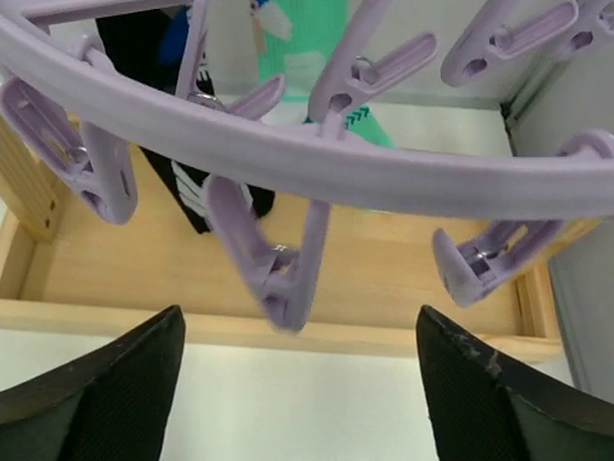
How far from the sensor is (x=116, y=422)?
96 millimetres

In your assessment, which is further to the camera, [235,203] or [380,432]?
[380,432]

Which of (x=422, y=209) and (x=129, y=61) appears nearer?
(x=422, y=209)

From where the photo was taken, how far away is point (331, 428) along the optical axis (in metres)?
0.486

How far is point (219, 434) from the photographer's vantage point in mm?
470

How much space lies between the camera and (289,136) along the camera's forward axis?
0.103m

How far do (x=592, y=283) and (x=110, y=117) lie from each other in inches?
23.82

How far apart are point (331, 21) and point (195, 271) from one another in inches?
11.22

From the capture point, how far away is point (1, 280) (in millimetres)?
463

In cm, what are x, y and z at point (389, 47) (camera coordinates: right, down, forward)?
(10.5, -23.4, 64.5)

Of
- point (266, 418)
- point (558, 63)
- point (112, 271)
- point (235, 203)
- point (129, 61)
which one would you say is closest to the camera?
point (235, 203)

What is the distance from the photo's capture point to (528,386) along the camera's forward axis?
8.7 centimetres

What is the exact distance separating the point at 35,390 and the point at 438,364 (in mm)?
90

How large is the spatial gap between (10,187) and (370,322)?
0.369 metres

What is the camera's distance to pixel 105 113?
115mm

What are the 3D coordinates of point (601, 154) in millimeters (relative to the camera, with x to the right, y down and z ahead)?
(63, -16, 105)

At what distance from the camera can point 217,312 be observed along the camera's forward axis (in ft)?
1.705

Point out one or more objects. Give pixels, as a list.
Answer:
- hanger (287,148)
